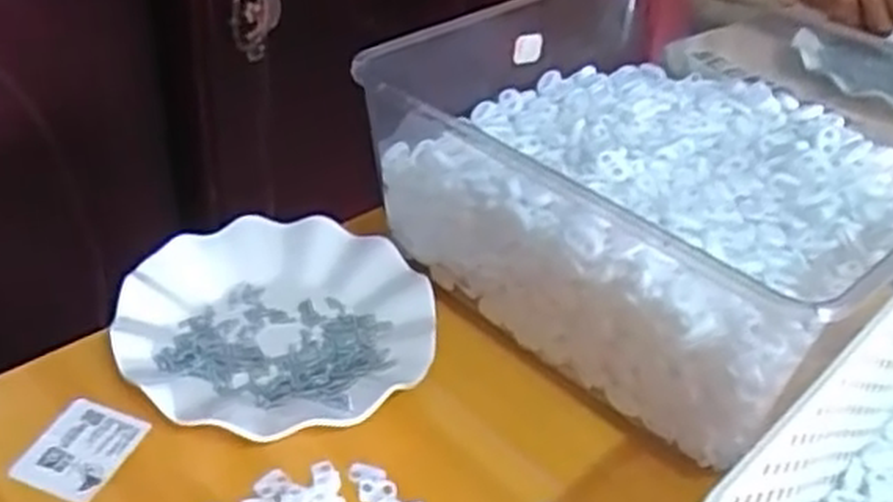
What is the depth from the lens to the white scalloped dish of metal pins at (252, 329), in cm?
54.7
